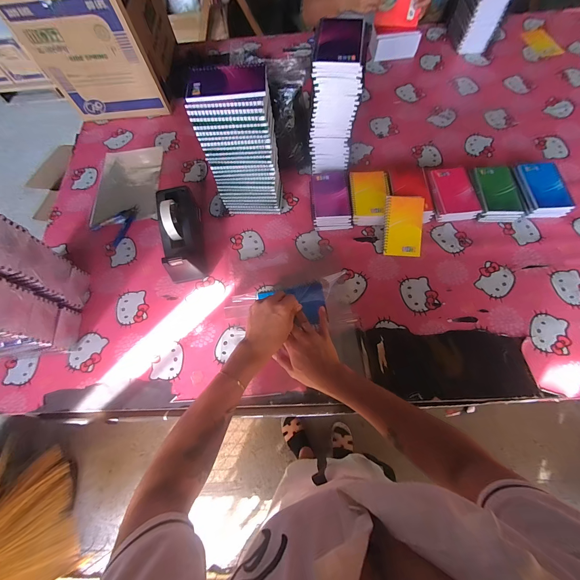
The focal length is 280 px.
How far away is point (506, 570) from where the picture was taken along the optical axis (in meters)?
0.169

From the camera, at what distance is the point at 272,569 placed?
0.209m

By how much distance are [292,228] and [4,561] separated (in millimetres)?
1422

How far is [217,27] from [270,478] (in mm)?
2818

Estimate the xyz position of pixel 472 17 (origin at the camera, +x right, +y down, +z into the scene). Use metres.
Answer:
(0.545, -0.814, 0.822)

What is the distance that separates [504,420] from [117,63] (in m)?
1.986

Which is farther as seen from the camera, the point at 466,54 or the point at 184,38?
the point at 184,38

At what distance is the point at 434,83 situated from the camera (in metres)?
0.861

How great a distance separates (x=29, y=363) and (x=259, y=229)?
58.3 cm

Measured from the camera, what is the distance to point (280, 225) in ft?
2.260

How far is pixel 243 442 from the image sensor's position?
1.319m

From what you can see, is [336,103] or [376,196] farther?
[376,196]

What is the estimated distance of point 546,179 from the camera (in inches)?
25.75

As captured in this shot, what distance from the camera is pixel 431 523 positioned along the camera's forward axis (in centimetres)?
21.8

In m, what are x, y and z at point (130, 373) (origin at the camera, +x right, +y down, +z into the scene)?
(-0.332, 0.174, 0.572)

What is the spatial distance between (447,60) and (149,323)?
1.206m

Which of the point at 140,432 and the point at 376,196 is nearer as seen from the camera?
the point at 376,196

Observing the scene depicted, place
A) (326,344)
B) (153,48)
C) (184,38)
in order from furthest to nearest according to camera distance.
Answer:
(184,38) → (153,48) → (326,344)

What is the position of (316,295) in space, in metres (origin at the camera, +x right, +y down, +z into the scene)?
(0.052, 0.011, 0.546)

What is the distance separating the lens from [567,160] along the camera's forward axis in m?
0.717

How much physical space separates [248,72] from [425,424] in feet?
2.054

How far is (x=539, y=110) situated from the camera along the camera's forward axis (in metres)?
0.795

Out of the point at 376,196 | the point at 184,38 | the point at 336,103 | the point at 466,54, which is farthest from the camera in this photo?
the point at 184,38
